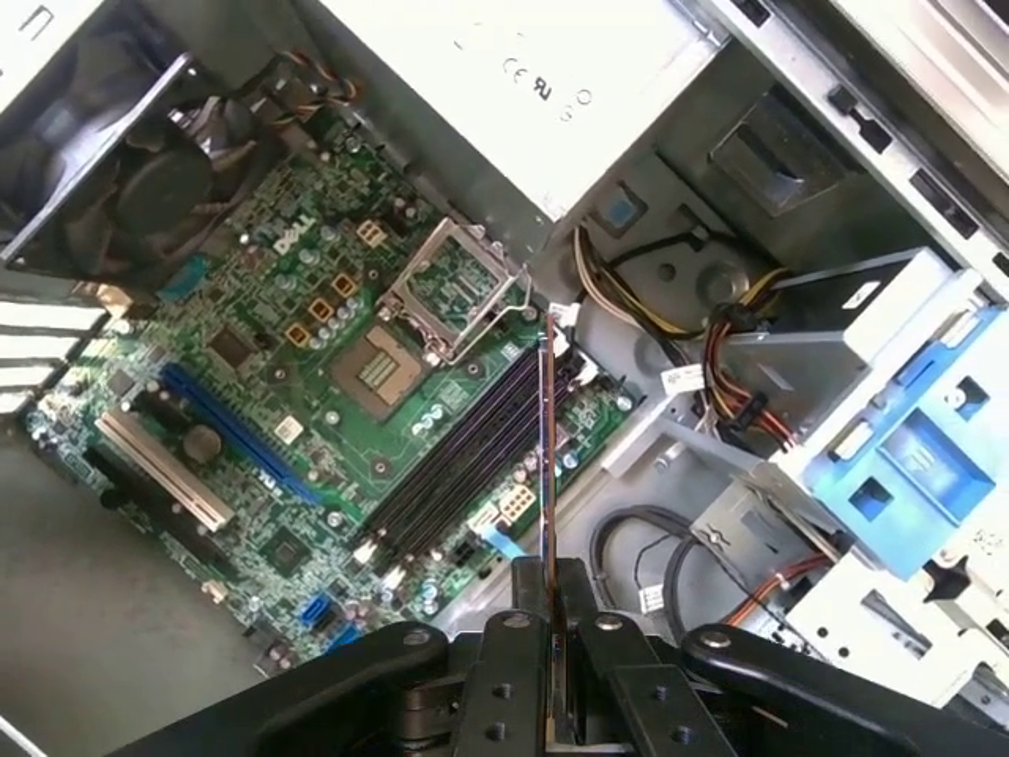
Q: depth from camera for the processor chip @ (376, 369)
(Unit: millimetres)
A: 341 millimetres
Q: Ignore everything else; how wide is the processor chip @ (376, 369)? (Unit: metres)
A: 0.040 metres
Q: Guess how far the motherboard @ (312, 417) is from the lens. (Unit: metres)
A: 0.343 metres
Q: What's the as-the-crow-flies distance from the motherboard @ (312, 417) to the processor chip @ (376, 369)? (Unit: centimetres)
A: 4.4 centimetres
